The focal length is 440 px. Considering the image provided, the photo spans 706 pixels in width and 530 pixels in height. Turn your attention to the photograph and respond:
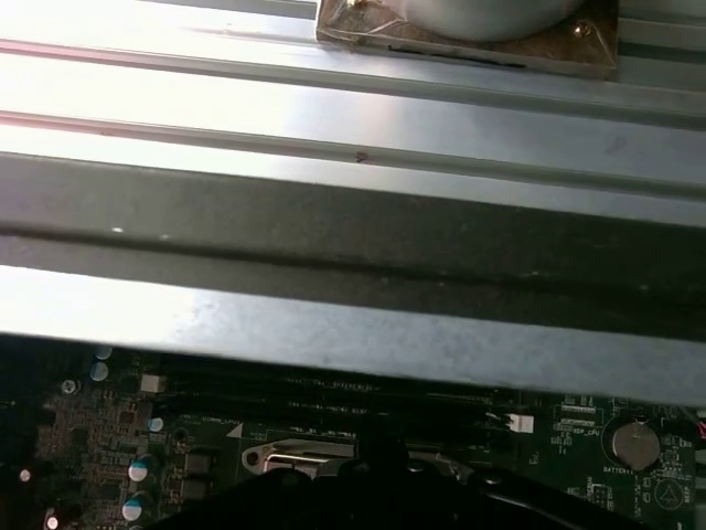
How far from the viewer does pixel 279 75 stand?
0.233 meters

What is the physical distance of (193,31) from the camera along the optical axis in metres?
0.235

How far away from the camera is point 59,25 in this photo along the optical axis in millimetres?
233

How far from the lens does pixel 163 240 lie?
4.4 cm

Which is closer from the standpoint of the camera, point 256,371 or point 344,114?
point 256,371

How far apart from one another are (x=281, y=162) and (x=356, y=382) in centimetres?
11.7

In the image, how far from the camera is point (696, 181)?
0.229 meters

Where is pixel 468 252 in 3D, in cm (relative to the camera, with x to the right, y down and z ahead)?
(1.2, -0.2, 4.4)

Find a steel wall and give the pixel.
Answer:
(353,188)

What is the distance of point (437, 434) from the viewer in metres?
0.186

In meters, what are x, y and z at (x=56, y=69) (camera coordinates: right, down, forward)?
(-0.156, -0.107, 0.230)

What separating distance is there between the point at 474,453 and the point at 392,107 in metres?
0.173

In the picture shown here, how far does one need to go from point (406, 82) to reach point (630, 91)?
0.399 ft

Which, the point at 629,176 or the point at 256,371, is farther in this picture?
the point at 629,176

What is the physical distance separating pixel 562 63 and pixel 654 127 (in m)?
0.062

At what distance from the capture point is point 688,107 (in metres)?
0.234

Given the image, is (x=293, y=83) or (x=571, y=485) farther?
(x=293, y=83)

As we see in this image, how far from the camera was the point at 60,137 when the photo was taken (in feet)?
0.740
